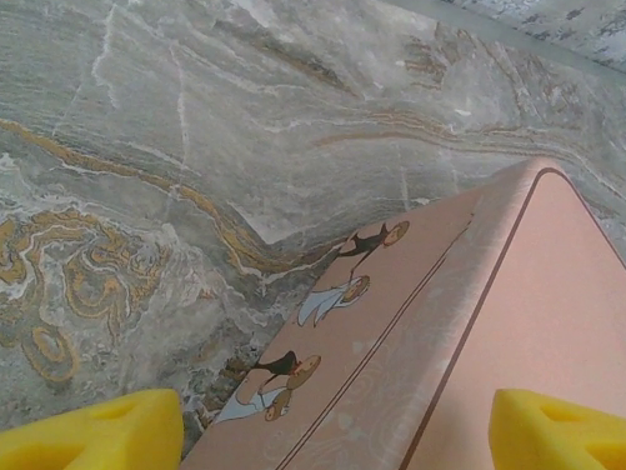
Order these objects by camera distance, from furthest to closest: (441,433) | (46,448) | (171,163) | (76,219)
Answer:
(171,163)
(76,219)
(441,433)
(46,448)

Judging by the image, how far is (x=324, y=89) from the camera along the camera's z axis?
8.47 inches

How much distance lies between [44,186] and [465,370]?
0.125 metres

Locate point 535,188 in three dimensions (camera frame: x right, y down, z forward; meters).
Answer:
(0.063, -0.013, 0.136)

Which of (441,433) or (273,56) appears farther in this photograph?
(273,56)

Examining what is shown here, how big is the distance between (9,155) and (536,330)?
0.492 feet

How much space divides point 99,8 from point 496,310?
157 millimetres

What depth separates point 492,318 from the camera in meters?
0.111

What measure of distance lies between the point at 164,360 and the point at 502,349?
3.90 inches

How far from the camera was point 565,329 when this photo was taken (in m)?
0.126

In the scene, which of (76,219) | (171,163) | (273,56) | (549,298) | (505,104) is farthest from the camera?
(505,104)

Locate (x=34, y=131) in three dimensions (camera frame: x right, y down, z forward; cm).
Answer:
(-8.2, -3.0, 14.5)

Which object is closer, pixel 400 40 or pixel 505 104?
pixel 400 40

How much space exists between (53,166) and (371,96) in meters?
0.142

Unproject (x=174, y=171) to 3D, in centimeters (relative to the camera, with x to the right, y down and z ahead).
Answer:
(-4.7, -2.1, 16.7)

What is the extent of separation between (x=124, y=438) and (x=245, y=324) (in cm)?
9.8

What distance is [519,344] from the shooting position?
0.374 ft

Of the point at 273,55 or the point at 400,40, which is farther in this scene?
the point at 400,40

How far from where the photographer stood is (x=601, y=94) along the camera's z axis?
1.279 ft

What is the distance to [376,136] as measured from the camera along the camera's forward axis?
227 mm

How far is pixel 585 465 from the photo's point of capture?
6.2 centimetres

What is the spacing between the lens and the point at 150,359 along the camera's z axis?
150 mm

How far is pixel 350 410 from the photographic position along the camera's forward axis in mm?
107
